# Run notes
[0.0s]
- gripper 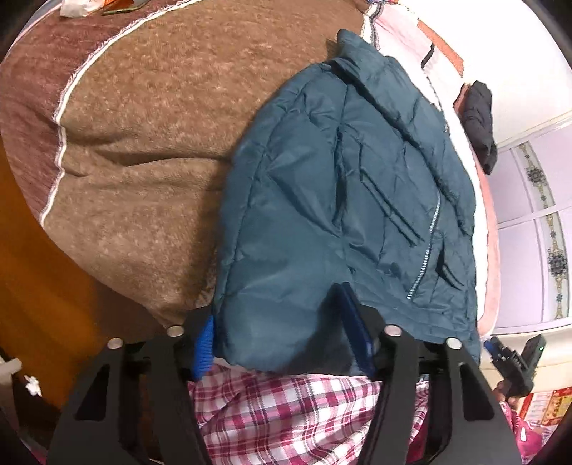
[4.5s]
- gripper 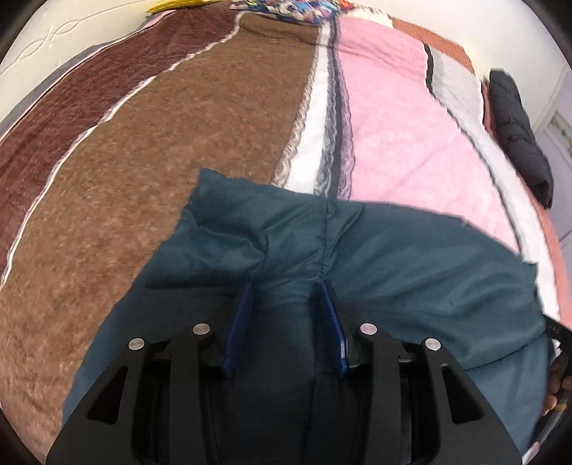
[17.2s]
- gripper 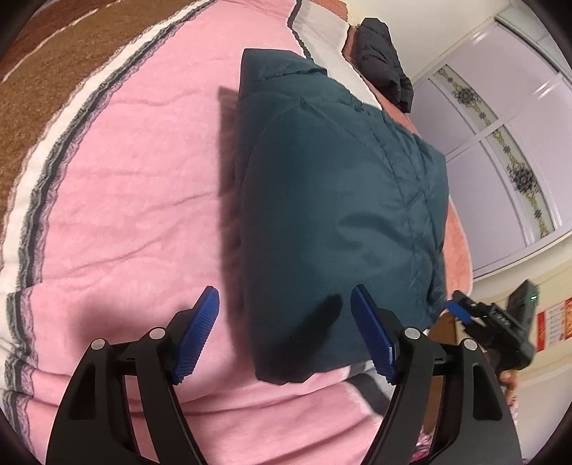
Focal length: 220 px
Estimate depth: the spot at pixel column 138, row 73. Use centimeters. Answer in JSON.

{"value_cm": 19.1}

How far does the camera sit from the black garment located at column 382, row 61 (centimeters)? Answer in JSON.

{"value_cm": 73.7}

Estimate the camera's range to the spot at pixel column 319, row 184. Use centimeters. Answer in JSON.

{"value_cm": 14.3}

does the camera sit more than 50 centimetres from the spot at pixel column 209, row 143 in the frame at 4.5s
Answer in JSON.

{"value": false}

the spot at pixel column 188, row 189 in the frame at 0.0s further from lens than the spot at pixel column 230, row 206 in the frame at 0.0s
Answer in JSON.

{"value": true}

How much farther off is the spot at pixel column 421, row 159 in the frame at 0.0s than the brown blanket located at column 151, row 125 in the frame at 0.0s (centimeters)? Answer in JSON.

{"value_cm": 10.8}

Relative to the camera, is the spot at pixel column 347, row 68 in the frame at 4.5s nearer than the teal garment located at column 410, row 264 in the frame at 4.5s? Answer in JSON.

{"value": false}

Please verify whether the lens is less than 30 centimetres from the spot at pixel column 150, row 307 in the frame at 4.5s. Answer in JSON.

{"value": true}

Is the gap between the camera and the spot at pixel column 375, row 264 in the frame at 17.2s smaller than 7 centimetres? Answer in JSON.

{"value": false}

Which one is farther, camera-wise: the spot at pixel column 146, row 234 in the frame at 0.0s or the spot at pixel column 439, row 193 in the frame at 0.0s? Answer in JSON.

{"value": "spot at pixel column 439, row 193 in the frame at 0.0s"}

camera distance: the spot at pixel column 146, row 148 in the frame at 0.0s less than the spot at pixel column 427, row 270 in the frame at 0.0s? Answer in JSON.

{"value": true}

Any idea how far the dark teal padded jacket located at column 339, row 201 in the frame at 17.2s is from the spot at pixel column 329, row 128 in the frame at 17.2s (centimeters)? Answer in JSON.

{"value_cm": 6.0}

